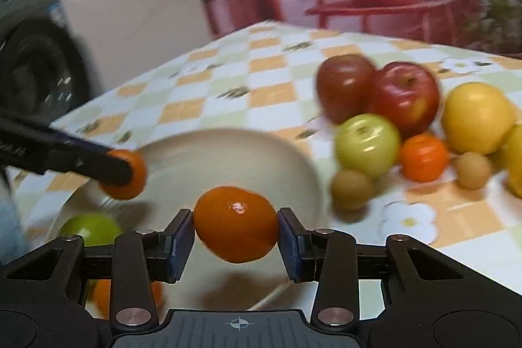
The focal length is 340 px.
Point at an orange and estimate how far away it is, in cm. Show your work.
Location: (237, 223)
Opposite edges: (235, 187), (235, 263)
Apparent size = 263 - 187 = 76 px
Physical size: about 3.0 cm
Depth = focal length * physical size / apparent size = 340 * 3.0 / 76 = 13.4 cm
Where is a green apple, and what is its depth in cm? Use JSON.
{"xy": [367, 142], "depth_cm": 21.0}
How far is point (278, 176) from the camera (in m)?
0.243
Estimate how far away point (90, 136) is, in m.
0.413
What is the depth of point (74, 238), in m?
0.089
